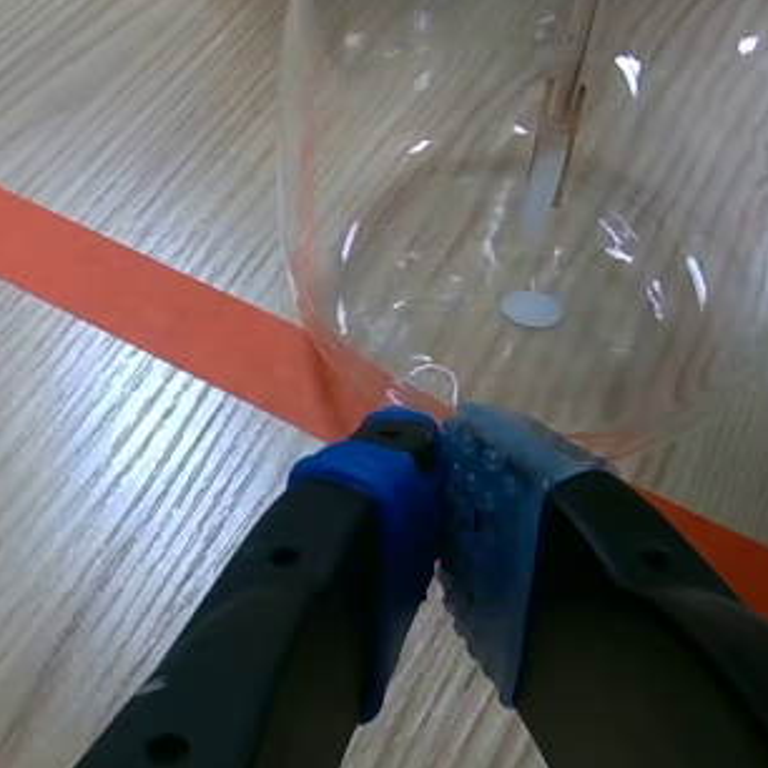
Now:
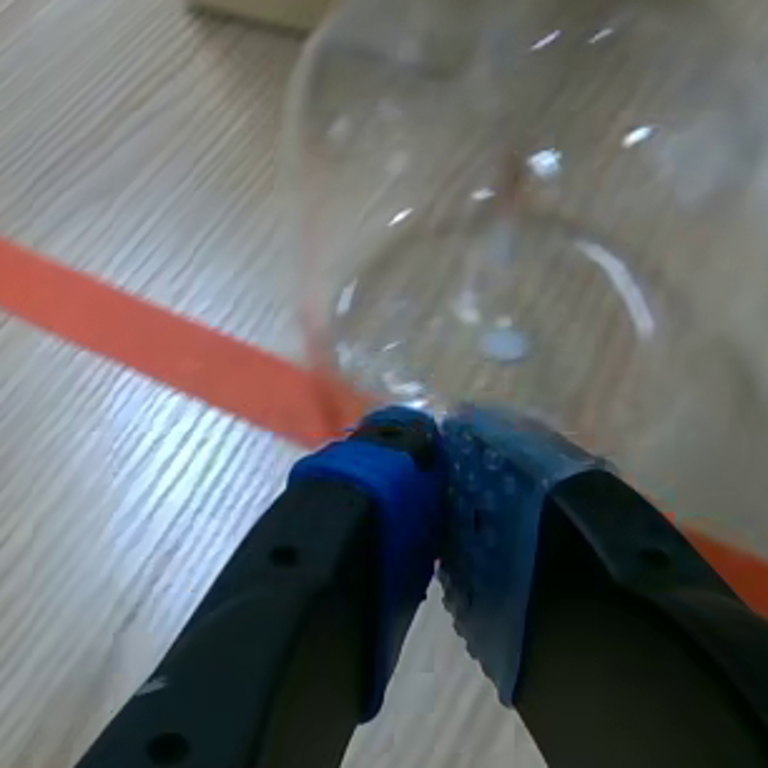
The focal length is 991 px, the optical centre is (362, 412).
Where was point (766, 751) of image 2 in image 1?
on the gripper
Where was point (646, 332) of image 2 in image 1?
[699, 304]
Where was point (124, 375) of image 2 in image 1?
[76, 326]
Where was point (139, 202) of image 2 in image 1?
[102, 121]
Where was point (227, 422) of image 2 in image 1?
[198, 390]
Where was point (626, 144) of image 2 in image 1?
[731, 59]
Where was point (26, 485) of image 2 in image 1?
out of view
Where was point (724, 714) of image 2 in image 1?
on the gripper
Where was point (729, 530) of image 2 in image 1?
out of view
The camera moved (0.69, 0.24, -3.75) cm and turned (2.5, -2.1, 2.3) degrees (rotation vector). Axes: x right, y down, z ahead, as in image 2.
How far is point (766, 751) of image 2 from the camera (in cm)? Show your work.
In image 1: it moves with the camera, so can't triangulate
Depth ≈ 7.3 cm
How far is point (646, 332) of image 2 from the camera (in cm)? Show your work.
In image 1: (699, 304)
Lens distortion: small
Corrected for the turn = (699, 304) rotated by (-2.5, 2.1, -2.3) degrees = (735, 332)
Shift in x = 735 - 646 = 89 px
Pixels from centre = 735 - 362 = 373 px
Depth = (focal length · move right - pixels from centre · move ahead) / shift = (991 · 0.69 - 373 · (-3.75)) / 89 = (683.79 - (-1398.75)) / 89 = 2082.54 / 89 = 23.4 cm
